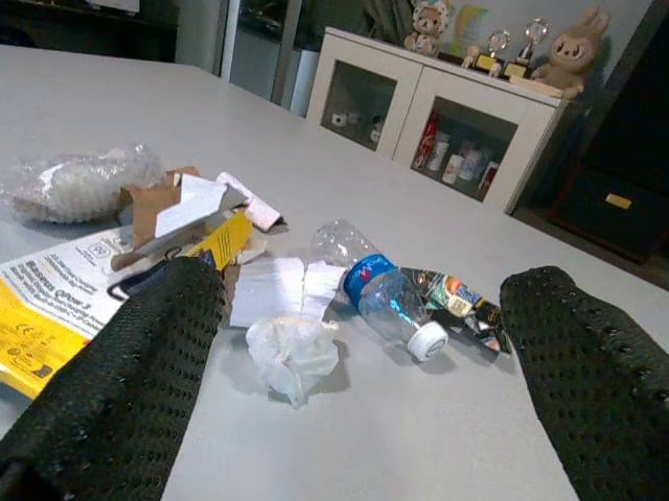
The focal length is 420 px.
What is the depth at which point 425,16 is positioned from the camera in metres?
1.30

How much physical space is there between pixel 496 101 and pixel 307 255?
0.81 m

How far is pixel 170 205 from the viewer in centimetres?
31.9

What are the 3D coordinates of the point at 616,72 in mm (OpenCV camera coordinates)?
(739, -456, 1103)

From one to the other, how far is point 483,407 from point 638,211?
2.815ft

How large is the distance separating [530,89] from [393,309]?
877 millimetres

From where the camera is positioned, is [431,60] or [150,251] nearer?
[150,251]

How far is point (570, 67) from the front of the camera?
3.702ft

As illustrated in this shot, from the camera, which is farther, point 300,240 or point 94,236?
point 300,240

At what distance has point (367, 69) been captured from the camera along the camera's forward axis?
3.952ft

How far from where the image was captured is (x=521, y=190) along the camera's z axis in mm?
1070

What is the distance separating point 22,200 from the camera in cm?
33.4

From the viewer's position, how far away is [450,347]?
0.35 meters

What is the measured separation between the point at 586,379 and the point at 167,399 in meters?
0.07

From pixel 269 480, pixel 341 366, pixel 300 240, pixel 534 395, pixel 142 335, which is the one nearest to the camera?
pixel 142 335

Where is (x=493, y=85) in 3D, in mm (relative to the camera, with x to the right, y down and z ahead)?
(384, -388, 1012)

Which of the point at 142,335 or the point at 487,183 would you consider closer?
the point at 142,335

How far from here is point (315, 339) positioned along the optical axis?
27.0 cm

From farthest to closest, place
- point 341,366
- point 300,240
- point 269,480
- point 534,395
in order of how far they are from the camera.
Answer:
point 300,240 → point 341,366 → point 269,480 → point 534,395

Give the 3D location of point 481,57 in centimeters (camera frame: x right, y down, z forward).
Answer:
(43.7, -56.0, 125.0)

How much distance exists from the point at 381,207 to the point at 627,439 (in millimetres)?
521

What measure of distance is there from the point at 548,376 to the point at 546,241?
0.61m

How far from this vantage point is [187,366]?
0.08m
